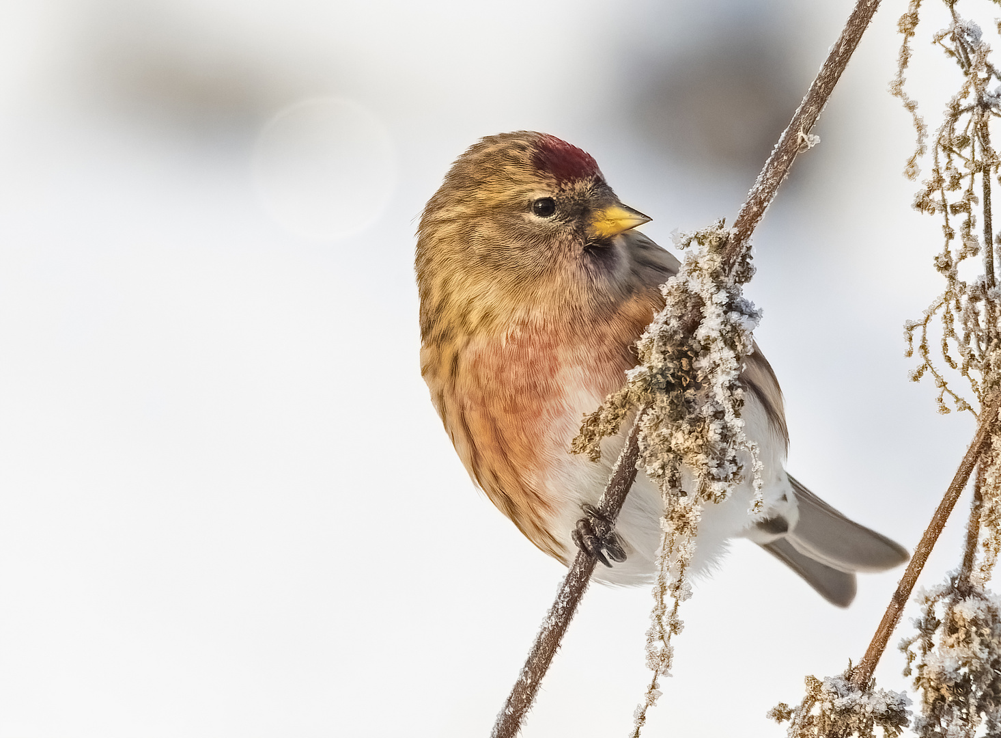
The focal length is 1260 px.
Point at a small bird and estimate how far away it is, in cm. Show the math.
Location: (567, 352)
Edges: (435, 195), (836, 604)
Span in pixels = sqrt((836 - 435)^2 + (604 - 195)^2) = 573 px
Real span: about 10.2 cm
Distance = focal length * real span / span in pixels = 1260 * 10.2 / 573 = 22.4 cm
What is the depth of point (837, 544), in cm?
27.0
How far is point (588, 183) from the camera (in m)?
0.222
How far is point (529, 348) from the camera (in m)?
0.214
